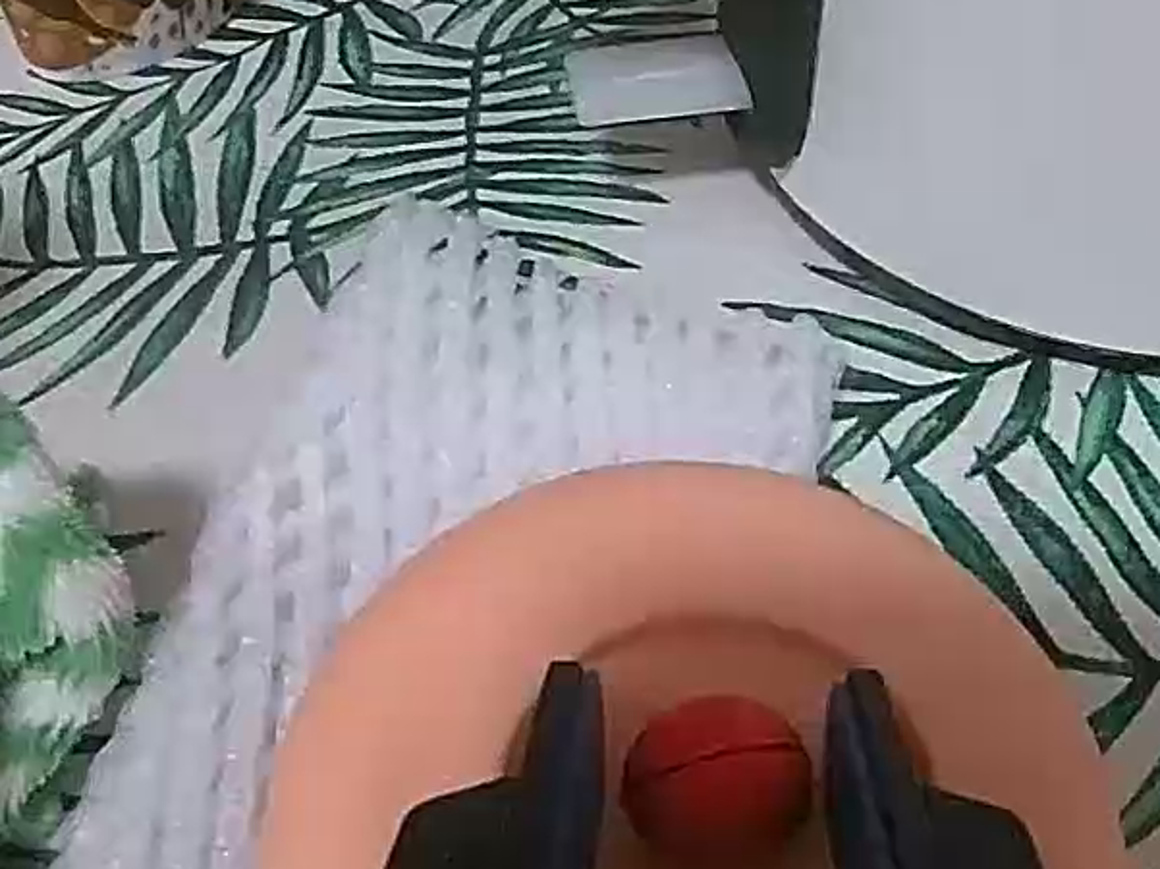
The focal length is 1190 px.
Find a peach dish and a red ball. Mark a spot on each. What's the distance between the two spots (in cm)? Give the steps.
Peach dish: at (717, 572), depth ~ 13.1 cm
Red ball: at (717, 775), depth ~ 10.5 cm
Difference across the image ~ 1.5 cm
Depth difference = 13.1 - 10.5 = 2.6 cm
Total distance = sqrt(difference across the image**2 + depth difference**2) = sqrt(1.5**2 + 2.6**2) = 3.0 cm
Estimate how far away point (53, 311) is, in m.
0.195
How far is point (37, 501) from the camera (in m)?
0.125
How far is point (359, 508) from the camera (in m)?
0.148
